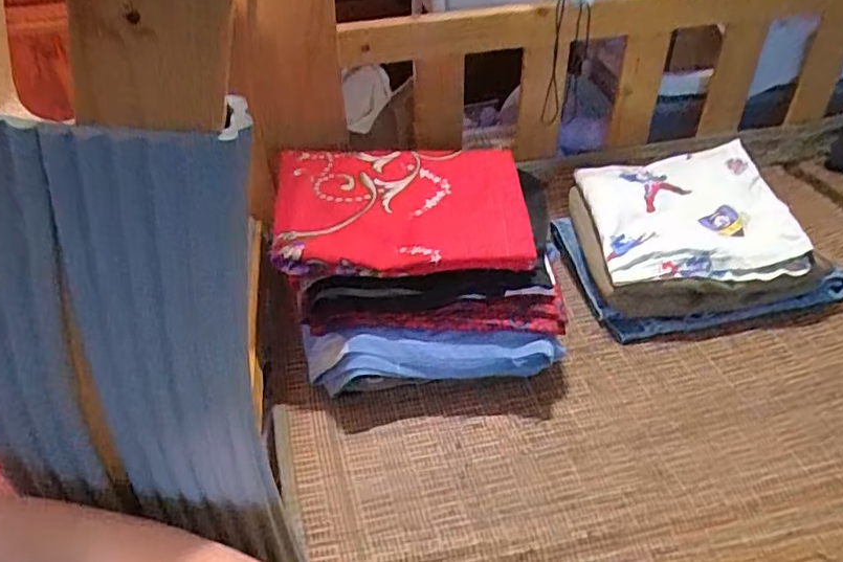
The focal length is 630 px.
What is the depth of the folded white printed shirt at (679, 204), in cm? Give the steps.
Edges: (603, 258), (798, 221)
Real size ≈ 22.7 cm
Size in pixels = √((798 − 603)² + (258 − 221)²) = 198 px
Distance = focal length × real size ÷ size in pixels = 630 × 22.7 ÷ 198 = 72.2 cm
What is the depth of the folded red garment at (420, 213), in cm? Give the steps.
Edges: (273, 215), (529, 213)
Real size ≈ 26.2 cm
Size in pixels = √((529 − 273)² + (215 − 213)²) = 256 px
Distance = focal length × real size ÷ size in pixels = 630 × 26.2 ÷ 256 = 64.5 cm
